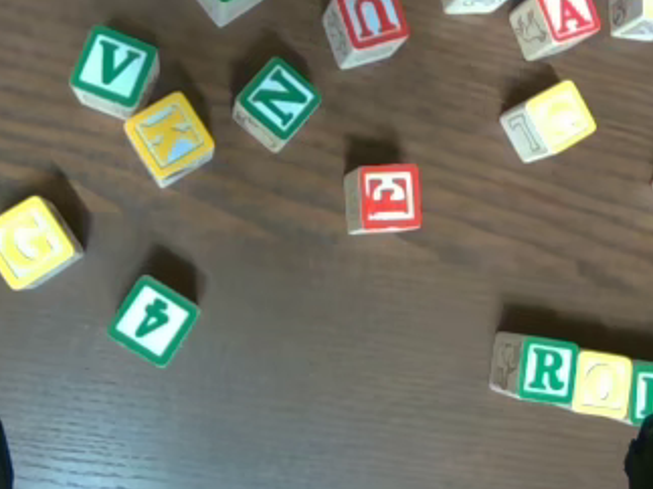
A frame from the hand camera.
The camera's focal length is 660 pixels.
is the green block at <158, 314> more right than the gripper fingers No.
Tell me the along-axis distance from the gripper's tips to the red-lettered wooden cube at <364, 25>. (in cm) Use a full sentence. The along-axis distance from the fingertips to the red-lettered wooden cube at <364, 25> works out to 25.2 centimeters.
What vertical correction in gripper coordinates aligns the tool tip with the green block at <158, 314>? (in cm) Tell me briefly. It's 9.0 centimeters down in the gripper's frame.
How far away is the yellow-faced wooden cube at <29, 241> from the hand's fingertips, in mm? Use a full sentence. The yellow-faced wooden cube at <29, 241> lies roughly 219 millimeters from the fingertips.
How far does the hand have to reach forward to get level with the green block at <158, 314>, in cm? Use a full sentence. Depth-wise, along the approach, the green block at <158, 314> lies in front of the fingers by 16.7 centimeters.
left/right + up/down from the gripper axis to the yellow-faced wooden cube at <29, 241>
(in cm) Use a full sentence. It's 12.0 centimeters to the left and 5.7 centimeters down in the gripper's frame.
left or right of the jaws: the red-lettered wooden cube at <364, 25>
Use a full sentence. Measured against the claw, the red-lettered wooden cube at <364, 25> lies right.
